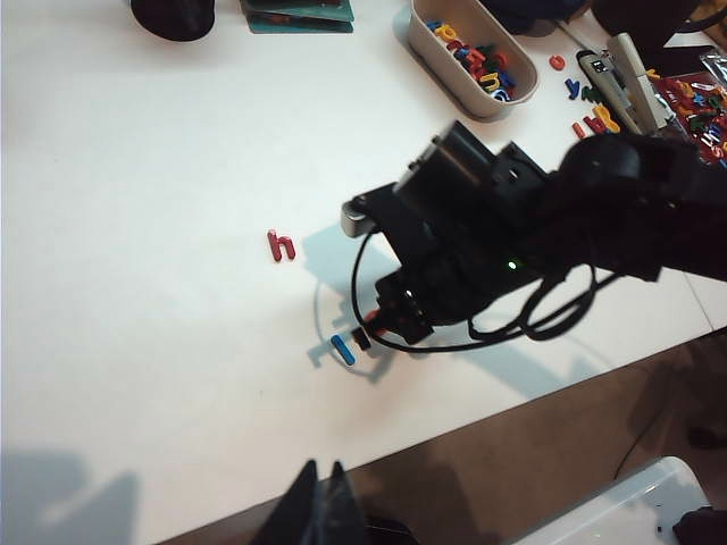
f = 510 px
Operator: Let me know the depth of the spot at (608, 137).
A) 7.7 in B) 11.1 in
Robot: B
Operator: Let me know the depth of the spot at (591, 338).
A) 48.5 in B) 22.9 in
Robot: B
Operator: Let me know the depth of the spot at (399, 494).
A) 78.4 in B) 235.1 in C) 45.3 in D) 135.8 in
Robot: C
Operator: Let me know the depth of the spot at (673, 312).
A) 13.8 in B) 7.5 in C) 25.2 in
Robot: C
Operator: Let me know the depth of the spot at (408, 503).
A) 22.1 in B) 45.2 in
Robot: B
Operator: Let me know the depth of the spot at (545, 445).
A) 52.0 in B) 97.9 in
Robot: A
